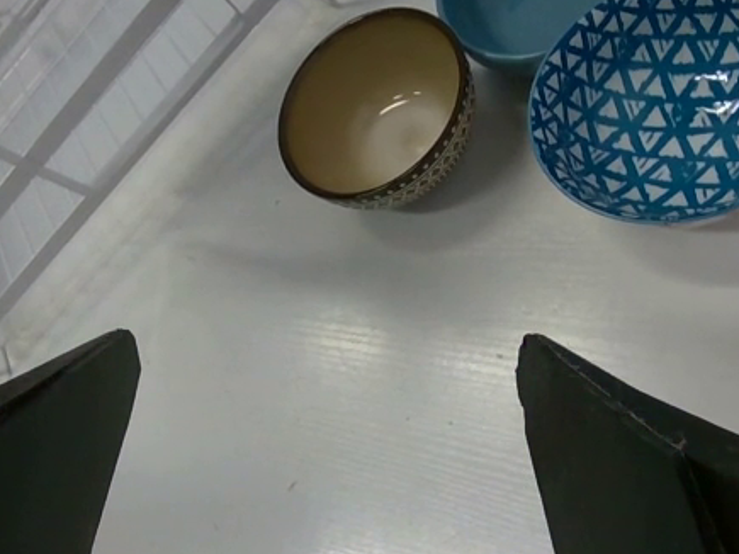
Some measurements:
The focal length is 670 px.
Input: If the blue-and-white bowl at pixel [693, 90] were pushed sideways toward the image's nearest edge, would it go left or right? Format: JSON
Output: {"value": "right"}
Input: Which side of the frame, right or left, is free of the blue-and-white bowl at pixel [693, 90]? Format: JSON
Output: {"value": "left"}
